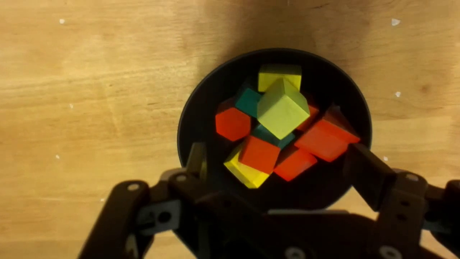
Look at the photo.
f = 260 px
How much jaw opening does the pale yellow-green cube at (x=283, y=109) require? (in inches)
1.7

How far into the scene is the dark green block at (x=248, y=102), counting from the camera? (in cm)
24.6

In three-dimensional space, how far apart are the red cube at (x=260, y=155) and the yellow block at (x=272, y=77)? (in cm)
7.5

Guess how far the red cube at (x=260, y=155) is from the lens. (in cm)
25.5

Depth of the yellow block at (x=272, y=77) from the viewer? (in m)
0.232

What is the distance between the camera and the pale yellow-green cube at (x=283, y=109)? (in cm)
21.3

